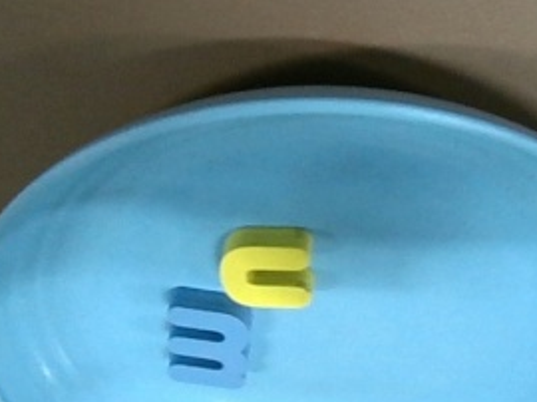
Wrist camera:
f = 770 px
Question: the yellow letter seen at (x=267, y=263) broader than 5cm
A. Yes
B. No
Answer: B.

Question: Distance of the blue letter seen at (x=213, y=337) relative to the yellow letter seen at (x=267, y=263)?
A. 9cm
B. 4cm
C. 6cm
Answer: B.

